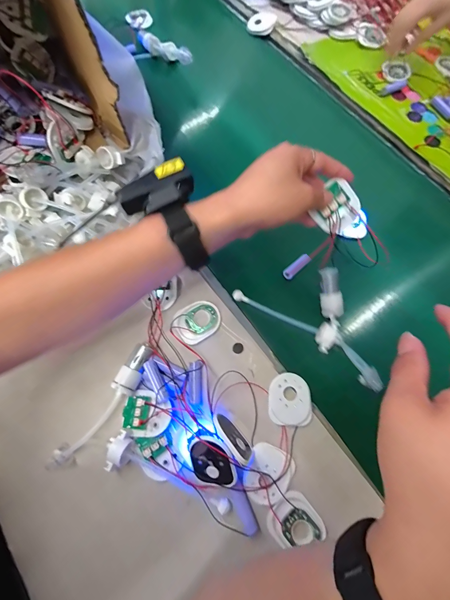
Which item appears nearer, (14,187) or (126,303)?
(126,303)

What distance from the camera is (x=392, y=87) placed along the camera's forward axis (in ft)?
1.689

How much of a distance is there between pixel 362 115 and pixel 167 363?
564 millimetres

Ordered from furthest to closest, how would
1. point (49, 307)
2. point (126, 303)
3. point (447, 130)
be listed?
point (447, 130) → point (126, 303) → point (49, 307)

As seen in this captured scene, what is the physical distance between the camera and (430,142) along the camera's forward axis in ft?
1.600

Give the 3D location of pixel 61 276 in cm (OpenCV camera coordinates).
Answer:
(-13.7, -2.0, 23.3)

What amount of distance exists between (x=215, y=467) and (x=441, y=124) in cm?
66.7

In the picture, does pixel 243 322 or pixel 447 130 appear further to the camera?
pixel 447 130

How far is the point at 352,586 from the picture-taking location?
0.155 m

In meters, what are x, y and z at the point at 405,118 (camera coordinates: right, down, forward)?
(0.333, -0.334, 0.512)

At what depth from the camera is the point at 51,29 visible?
397mm

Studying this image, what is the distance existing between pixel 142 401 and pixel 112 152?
0.326 metres

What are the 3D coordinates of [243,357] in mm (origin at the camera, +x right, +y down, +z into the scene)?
(24, 71, 347)

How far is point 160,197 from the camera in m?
0.236

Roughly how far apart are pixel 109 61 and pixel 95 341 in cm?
44.2

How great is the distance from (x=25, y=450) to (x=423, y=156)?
0.722 m

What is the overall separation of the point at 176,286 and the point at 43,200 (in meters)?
0.192

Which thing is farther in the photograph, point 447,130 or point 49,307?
point 447,130

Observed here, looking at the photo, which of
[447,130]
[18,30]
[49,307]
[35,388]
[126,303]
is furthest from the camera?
[447,130]

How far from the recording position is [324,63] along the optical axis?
0.543 metres

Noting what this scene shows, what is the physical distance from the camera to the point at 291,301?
427 millimetres

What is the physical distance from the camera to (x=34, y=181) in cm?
33.4

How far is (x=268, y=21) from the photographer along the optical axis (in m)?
0.595
